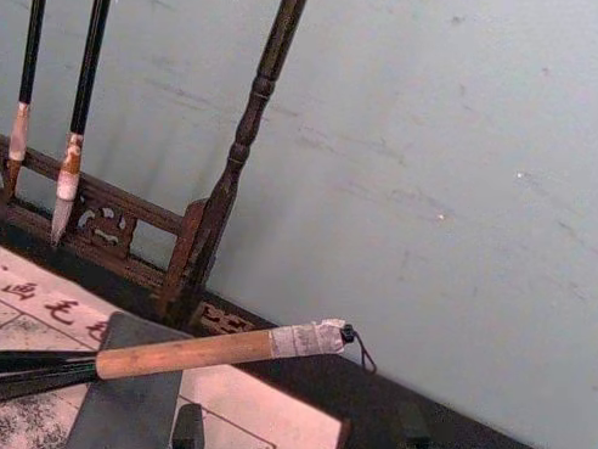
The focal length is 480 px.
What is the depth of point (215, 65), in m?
0.392
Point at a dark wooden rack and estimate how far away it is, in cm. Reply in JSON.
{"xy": [107, 214], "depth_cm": 33.4}
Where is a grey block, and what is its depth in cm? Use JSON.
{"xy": [127, 415], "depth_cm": 22.1}
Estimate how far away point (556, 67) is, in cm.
32.6
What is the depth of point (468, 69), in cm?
34.1
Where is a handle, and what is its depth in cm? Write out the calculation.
Position in the image: (312, 338)
Endpoints: (97, 363), (342, 335)
Apparent size = sqrt((342 - 97)^2 + (363 - 335)^2) = 247 px
Physical size: about 11.1 cm
Depth = focal length * physical size / apparent size = 480 * 11.1 / 247 = 21.6 cm
